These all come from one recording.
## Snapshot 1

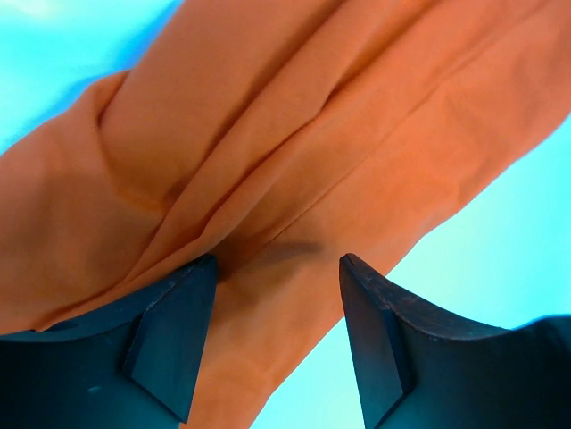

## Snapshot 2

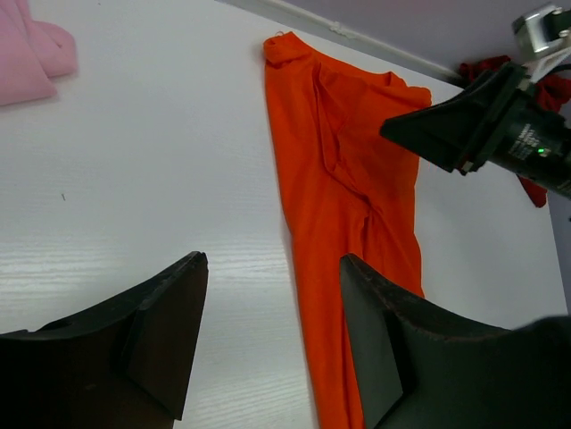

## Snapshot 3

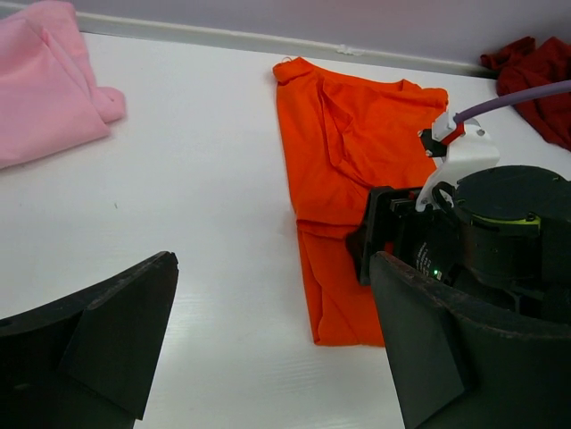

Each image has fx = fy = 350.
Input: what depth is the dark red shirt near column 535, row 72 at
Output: Maybe 56.1 centimetres.
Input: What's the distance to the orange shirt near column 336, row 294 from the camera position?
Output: The camera is 38.3 centimetres from the orange shirt near column 336, row 294.
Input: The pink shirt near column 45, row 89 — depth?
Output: It's about 38.5 centimetres away.
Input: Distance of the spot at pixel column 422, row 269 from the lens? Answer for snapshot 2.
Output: Approximately 48.3 centimetres.
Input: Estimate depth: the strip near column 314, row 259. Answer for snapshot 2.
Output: That's 37.9 centimetres.
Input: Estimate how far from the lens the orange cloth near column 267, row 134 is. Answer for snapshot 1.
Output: It's about 13.0 centimetres away.
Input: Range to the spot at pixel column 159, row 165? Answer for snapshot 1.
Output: Close to 11.8 centimetres.
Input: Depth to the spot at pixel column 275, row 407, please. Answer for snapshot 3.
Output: I'd estimate 35.6 centimetres.
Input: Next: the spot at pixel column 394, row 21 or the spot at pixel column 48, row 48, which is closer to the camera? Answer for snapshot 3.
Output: It looks like the spot at pixel column 48, row 48 is nearer.
